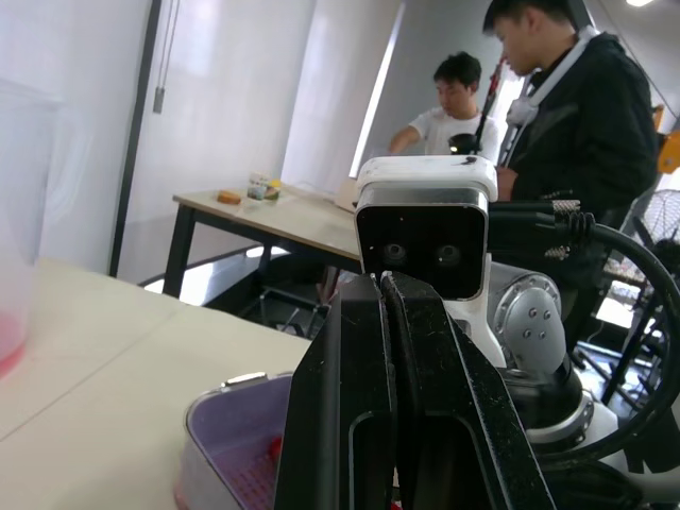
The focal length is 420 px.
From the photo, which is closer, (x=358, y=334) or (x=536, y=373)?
(x=358, y=334)

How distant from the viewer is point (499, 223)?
5.31 inches

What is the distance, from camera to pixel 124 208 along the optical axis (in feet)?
3.830

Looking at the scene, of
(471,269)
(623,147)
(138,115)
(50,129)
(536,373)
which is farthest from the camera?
(138,115)

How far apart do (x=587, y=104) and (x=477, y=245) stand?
3.208 feet

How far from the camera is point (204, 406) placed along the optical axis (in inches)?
12.23

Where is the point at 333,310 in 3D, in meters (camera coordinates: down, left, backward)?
(0.009, 0.001, -0.076)

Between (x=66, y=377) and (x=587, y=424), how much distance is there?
453 mm

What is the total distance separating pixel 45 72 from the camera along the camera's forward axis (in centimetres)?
84.3

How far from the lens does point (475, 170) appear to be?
0.132 metres

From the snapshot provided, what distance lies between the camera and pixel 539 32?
97.3cm

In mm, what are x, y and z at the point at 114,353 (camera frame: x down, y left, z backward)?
(105, 255, -468)

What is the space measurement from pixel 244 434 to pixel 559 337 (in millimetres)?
261

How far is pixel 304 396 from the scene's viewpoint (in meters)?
0.062

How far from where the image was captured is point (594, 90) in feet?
2.958

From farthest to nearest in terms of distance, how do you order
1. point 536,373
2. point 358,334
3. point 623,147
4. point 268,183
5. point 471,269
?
point 268,183 → point 623,147 → point 536,373 → point 471,269 → point 358,334

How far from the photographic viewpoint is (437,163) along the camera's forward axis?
0.138 meters

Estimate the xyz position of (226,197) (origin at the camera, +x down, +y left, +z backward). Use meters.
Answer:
(-0.204, 0.369, -1.353)

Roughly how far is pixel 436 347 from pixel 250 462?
0.327 metres

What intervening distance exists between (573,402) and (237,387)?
244mm

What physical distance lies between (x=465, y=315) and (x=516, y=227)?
0.040 meters

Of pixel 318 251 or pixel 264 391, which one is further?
pixel 318 251

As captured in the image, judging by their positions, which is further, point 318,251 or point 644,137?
point 318,251
